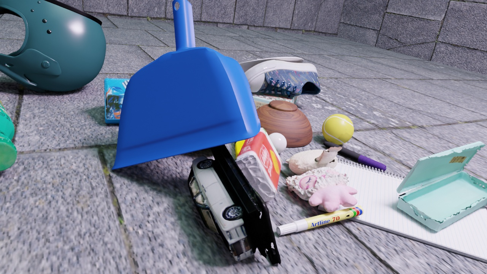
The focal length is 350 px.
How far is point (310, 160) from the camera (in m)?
0.561
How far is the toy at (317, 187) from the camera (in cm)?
50.8
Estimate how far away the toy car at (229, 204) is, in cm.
44.0
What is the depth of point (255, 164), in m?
0.516
